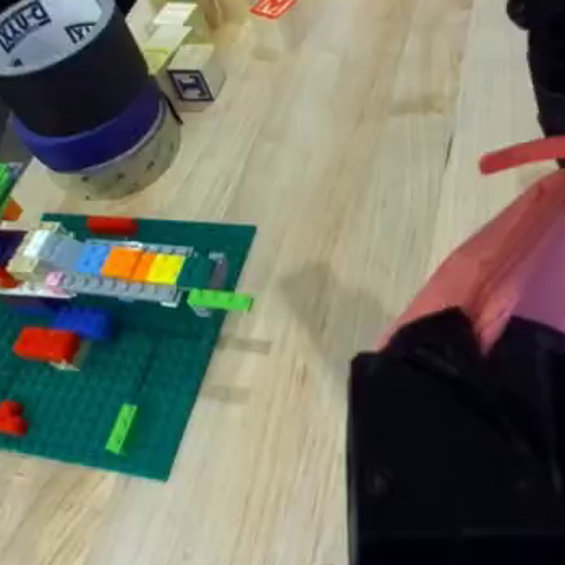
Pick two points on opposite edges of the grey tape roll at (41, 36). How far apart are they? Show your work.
True size ~ 8.5 cm
Edges: (2, 96), (125, 26)
Size in pixels = sqrt((125 - 2)**2 + (96 - 26)**2) = 142 px
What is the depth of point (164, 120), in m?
0.417
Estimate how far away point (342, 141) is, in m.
0.403
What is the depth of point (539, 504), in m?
0.101
